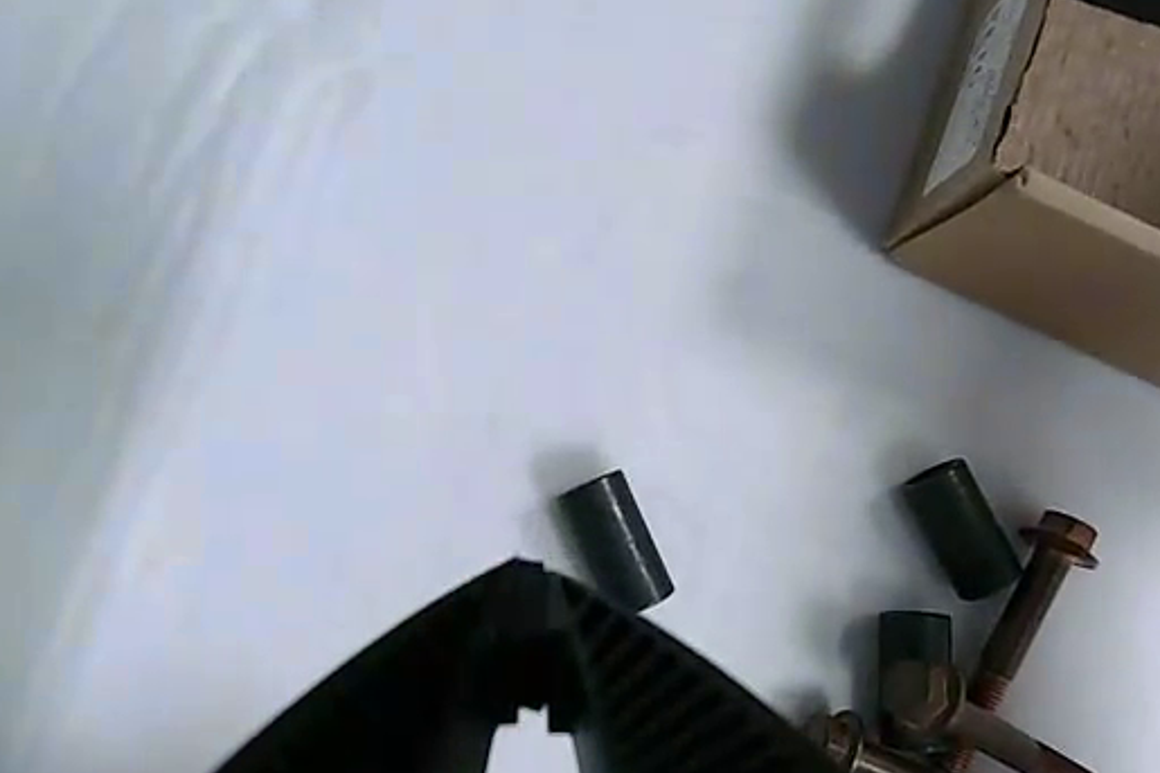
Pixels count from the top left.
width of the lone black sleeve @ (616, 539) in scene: 16 mm
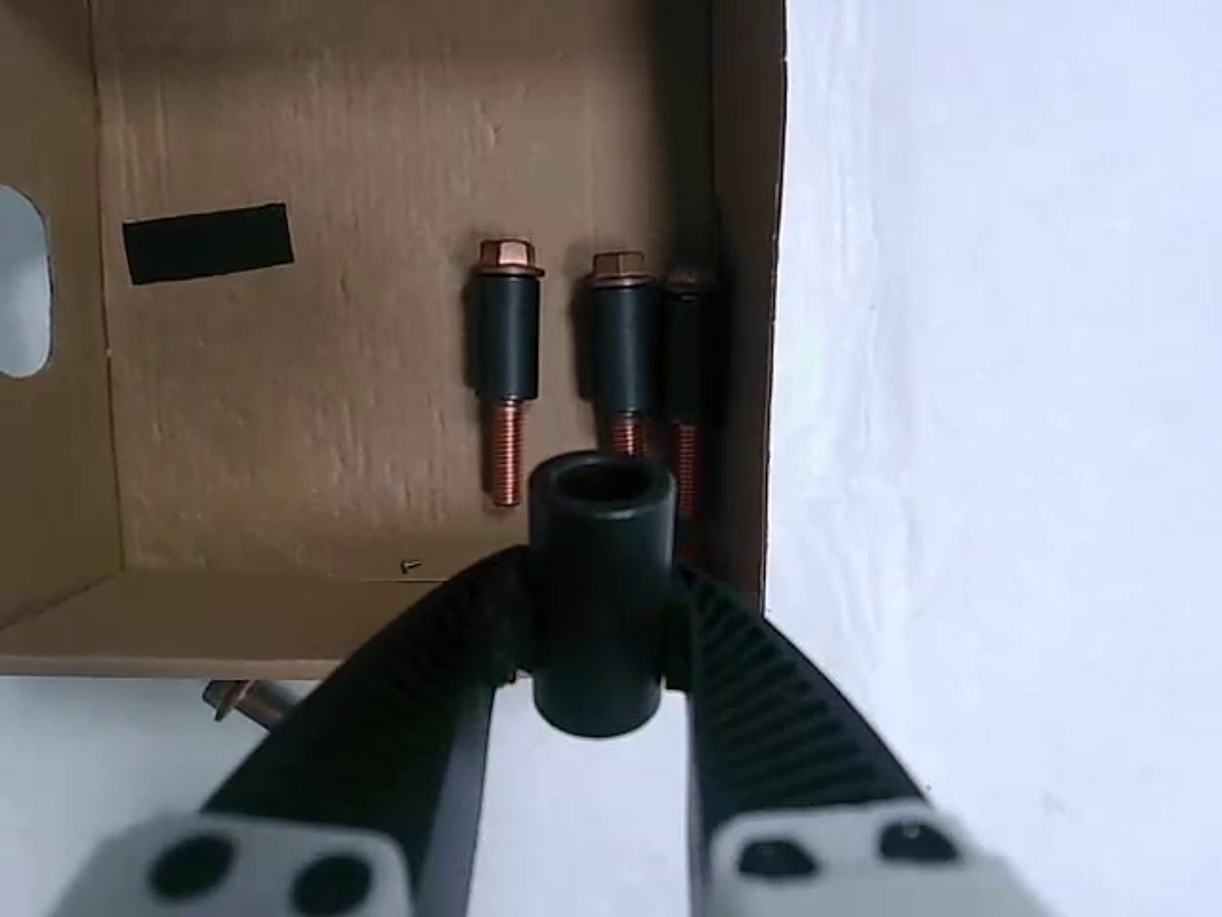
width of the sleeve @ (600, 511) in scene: 21 mm
